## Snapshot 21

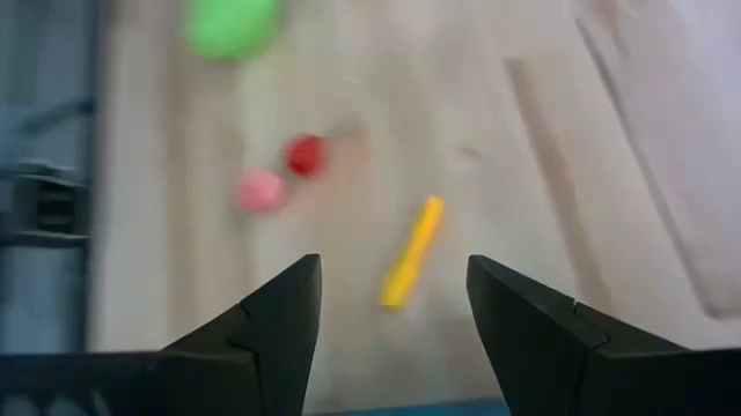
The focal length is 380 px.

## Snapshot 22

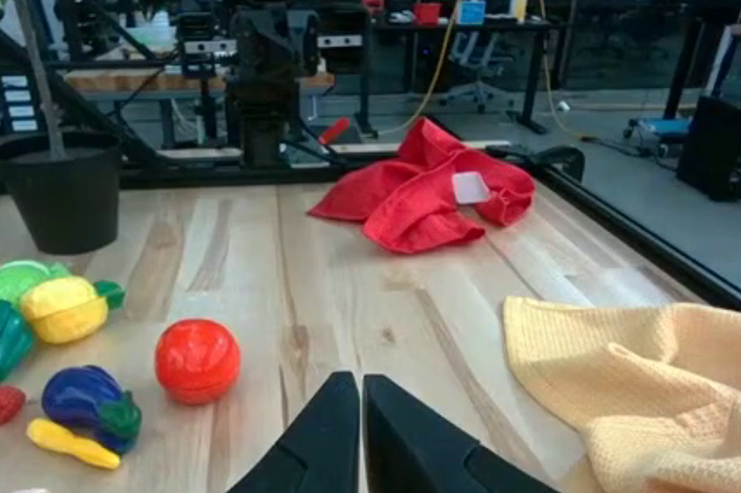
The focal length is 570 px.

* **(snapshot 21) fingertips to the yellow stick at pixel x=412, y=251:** 94 millimeters.
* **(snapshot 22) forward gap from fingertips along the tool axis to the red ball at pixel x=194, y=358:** 216 millimeters.
